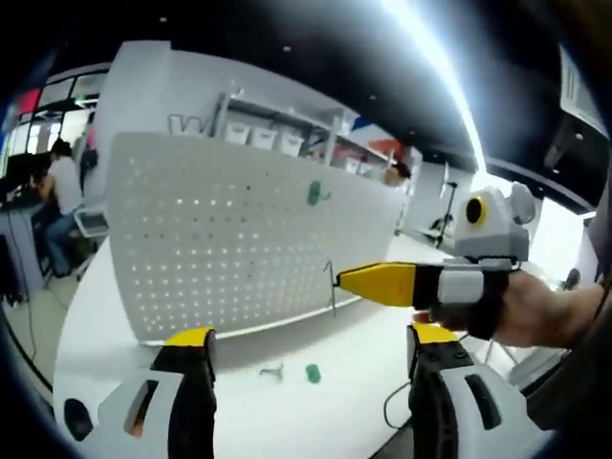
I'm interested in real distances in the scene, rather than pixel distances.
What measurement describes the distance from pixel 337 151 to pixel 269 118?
1376mm

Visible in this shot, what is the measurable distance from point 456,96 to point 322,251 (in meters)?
2.820

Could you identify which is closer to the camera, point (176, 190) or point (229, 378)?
point (176, 190)

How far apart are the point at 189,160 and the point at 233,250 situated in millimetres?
160

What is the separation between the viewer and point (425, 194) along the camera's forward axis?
180.82 inches

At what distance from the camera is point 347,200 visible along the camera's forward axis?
43.6cm

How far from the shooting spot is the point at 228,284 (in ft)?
1.095

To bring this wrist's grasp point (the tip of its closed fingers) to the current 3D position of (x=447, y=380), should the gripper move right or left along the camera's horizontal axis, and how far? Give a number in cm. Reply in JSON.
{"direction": "right", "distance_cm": 5.5}

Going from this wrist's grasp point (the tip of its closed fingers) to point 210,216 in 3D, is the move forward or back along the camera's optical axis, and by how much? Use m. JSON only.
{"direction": "forward", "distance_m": 0.151}

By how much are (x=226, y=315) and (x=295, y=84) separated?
10.864 feet

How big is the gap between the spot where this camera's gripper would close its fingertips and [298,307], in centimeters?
37.5

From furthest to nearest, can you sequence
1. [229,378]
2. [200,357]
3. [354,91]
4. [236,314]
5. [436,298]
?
[354,91], [236,314], [229,378], [436,298], [200,357]

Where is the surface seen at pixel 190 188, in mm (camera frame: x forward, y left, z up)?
(242, 162, 62)

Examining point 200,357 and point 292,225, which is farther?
point 292,225

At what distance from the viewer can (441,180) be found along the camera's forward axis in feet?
14.027

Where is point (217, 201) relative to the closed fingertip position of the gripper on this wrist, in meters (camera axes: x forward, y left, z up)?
(0.149, 0.130, 0.098)

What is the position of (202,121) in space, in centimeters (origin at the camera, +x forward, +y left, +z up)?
(205.9, 136.3, 143.2)

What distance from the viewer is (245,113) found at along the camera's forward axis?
88.04 inches

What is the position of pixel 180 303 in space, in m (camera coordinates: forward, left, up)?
(0.286, 0.222, -0.121)

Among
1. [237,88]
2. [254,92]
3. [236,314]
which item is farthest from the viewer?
[254,92]

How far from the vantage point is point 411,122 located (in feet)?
10.437

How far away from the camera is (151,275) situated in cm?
24.1

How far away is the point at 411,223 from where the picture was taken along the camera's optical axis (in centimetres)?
483.3

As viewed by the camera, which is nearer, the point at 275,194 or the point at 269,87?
the point at 275,194

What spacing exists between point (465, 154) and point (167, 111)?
5790 millimetres

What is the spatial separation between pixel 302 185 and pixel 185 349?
31.7 centimetres

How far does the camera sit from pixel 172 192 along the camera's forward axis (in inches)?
8.96
